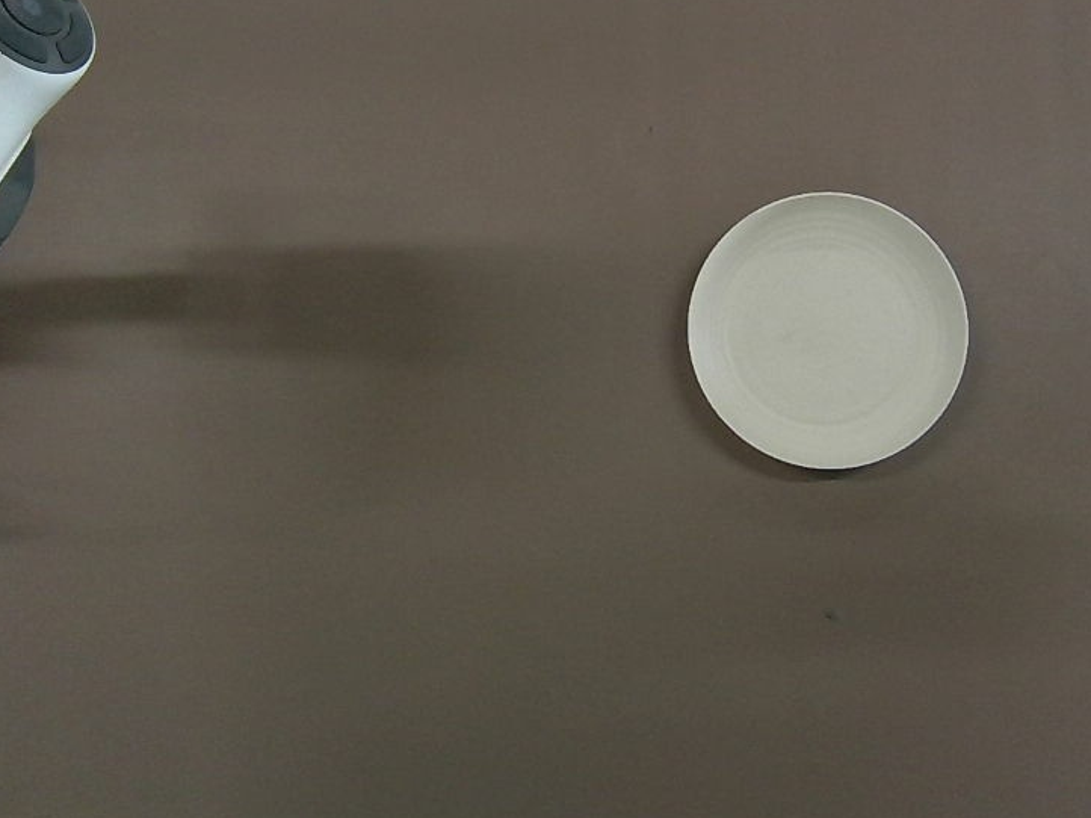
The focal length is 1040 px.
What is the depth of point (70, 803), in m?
0.812
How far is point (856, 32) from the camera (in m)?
0.888
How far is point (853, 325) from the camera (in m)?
0.853
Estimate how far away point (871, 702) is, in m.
0.827
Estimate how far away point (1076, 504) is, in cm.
84.3
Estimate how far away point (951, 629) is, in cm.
84.0
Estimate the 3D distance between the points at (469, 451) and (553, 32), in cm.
36.4
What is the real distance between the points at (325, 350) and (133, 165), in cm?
23.0
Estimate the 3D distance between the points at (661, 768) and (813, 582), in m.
0.190
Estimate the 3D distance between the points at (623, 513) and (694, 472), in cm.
6.7
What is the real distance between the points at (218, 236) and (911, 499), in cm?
61.8
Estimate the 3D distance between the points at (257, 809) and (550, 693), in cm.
24.7
